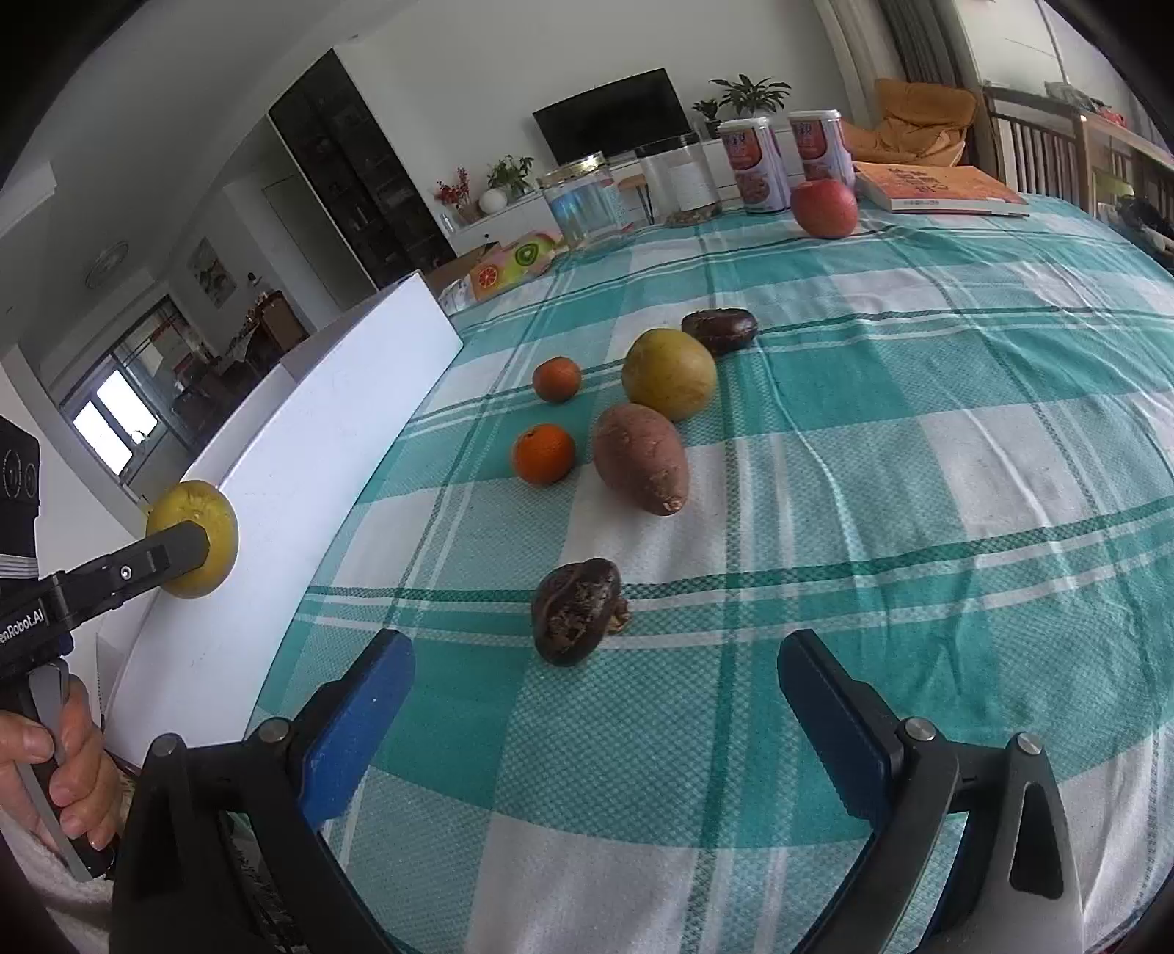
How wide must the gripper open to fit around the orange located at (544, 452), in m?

0.034 metres

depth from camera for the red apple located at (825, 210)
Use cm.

30.0 centimetres

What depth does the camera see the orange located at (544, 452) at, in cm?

23.1 centimetres

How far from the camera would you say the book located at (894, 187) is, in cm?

32.2 centimetres

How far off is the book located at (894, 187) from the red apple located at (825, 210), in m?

0.156 metres

